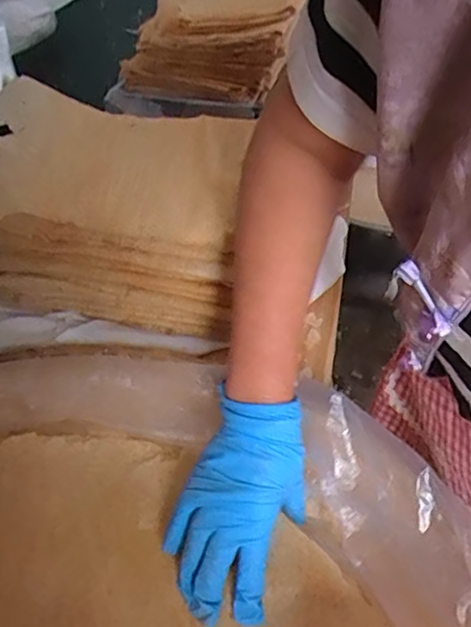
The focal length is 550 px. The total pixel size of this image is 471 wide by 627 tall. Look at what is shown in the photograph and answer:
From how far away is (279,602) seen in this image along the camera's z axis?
0.428 metres

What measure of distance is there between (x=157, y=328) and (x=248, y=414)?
0.201 metres

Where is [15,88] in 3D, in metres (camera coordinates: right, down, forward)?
(-0.235, -0.240, 0.587)

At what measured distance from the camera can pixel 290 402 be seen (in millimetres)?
431

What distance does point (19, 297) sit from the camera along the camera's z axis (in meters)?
0.588

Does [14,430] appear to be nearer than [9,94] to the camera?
Yes

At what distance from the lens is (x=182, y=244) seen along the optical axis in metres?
0.510

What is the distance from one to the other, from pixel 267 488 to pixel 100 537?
162 millimetres

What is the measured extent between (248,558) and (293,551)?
5.1cm

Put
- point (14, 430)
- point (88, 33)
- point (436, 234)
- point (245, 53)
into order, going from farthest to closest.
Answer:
1. point (88, 33)
2. point (245, 53)
3. point (14, 430)
4. point (436, 234)

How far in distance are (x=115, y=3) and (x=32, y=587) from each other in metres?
1.076

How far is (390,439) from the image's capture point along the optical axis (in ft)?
1.349

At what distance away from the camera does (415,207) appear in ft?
1.109

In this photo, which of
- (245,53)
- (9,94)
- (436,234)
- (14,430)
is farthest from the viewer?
(245,53)

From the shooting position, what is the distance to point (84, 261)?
542mm

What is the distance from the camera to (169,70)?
0.748m

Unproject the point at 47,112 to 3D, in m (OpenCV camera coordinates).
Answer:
(-0.202, -0.215, 0.592)

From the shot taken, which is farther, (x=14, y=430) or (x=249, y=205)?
(x=14, y=430)

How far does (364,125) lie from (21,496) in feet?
1.371

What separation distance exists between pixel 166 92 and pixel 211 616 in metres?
0.634

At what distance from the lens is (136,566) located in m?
0.449

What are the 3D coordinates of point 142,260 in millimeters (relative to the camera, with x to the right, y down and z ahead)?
(-91, -51, 538)

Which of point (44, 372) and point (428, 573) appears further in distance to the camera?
point (44, 372)
